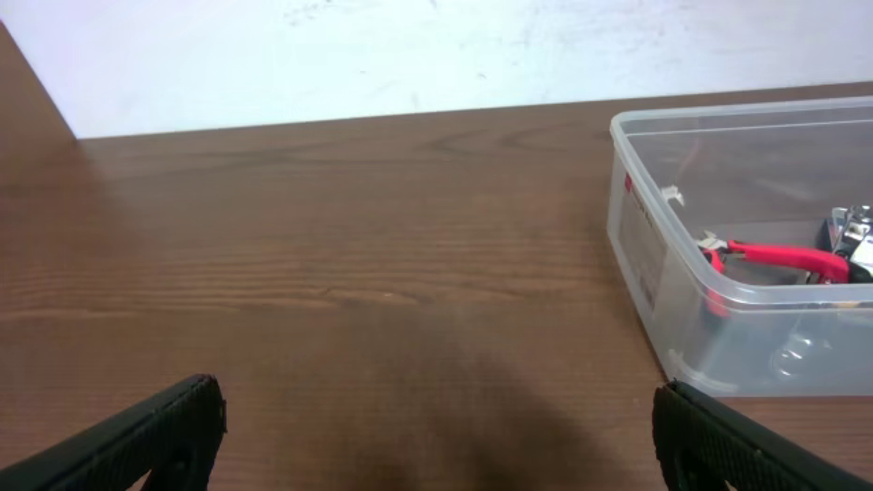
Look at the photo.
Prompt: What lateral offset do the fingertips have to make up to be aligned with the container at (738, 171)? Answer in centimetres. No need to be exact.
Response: right 23 cm

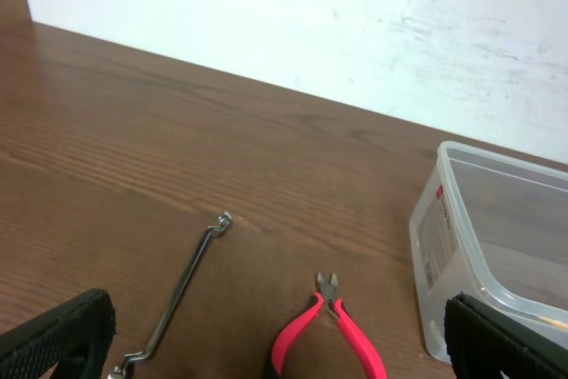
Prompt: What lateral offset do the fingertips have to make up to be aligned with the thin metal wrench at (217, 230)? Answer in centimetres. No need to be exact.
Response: left 6 cm

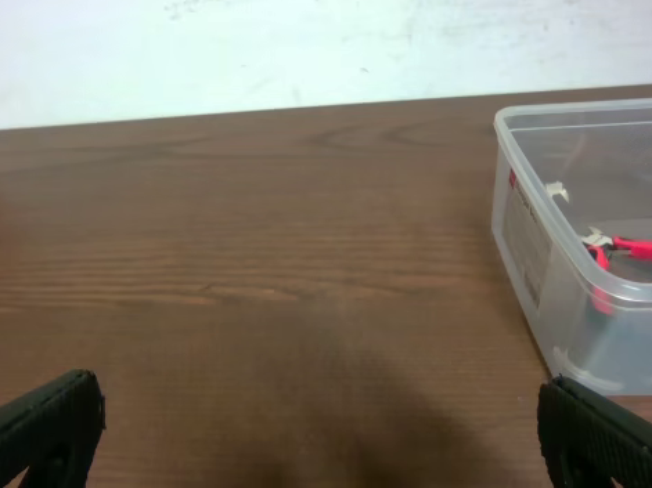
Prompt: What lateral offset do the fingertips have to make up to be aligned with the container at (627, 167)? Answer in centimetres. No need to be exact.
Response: right 23 cm

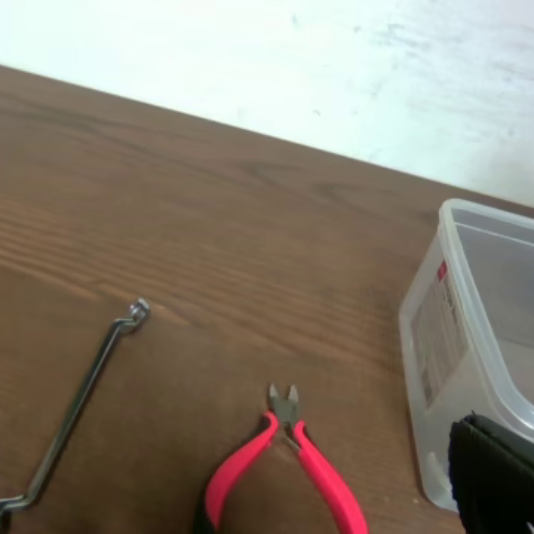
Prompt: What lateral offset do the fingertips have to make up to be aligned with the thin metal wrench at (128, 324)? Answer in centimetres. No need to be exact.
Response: left 6 cm

